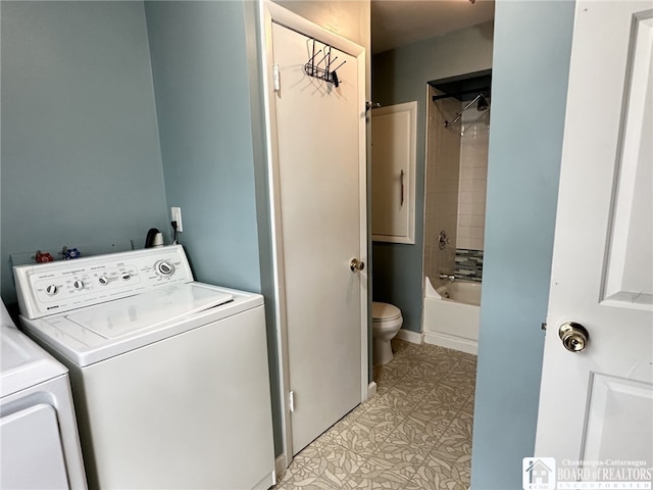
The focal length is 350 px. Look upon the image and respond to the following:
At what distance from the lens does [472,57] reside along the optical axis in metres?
2.43

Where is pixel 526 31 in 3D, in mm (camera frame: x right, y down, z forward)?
(599, -639, 1060)

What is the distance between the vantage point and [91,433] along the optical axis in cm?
100

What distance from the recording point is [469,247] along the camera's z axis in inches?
135

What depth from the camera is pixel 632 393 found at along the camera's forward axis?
0.89m

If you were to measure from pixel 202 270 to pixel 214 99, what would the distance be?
788mm

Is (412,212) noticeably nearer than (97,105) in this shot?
No

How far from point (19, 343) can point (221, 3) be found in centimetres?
138

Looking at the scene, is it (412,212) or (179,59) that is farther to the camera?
(412,212)

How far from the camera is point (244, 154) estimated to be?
1444mm

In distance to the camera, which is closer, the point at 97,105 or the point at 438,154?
the point at 97,105

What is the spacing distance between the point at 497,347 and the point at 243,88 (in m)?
1.35

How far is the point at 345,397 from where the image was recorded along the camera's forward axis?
206cm

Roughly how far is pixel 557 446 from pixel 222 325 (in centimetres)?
112

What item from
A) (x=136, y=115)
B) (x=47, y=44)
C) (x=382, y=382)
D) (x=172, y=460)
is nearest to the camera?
(x=172, y=460)

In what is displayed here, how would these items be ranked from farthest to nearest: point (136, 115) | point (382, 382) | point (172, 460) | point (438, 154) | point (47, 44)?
point (438, 154) > point (382, 382) > point (136, 115) > point (47, 44) > point (172, 460)

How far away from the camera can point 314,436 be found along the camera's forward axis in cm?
189

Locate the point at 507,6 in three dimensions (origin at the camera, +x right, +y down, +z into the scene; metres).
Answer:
(0.55, -0.72, 1.07)

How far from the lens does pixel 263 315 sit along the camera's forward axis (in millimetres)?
1469

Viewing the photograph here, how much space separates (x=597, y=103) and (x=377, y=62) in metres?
2.33

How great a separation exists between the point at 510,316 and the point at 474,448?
0.56m

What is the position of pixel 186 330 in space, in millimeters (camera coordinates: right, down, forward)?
(-471, 286, 1188)

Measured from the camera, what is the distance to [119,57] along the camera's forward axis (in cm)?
164
